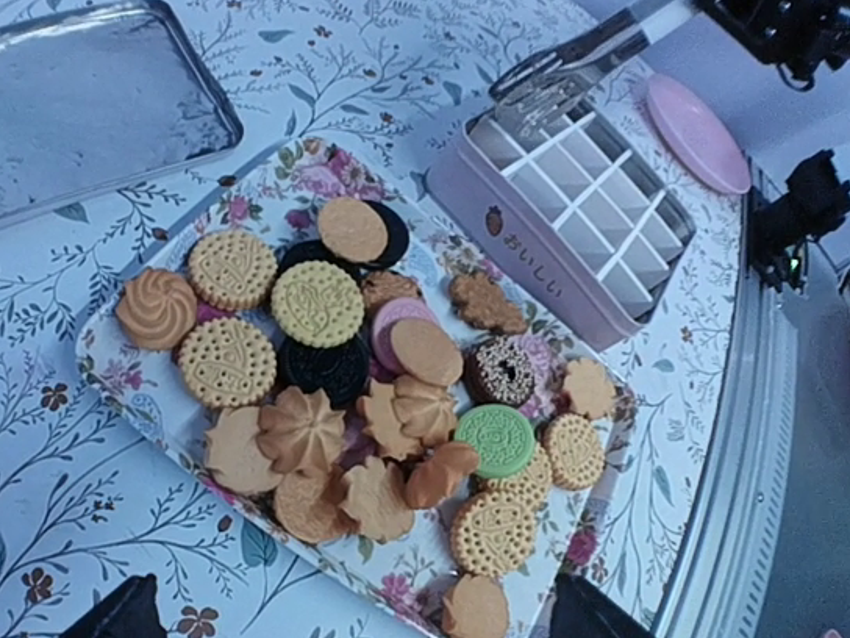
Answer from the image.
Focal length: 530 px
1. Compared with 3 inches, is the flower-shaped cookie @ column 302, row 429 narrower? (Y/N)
Y
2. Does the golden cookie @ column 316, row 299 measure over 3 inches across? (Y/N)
N
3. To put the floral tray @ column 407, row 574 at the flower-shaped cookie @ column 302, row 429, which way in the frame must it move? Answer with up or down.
up
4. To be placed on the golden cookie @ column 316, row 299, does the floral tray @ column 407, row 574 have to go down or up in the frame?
up
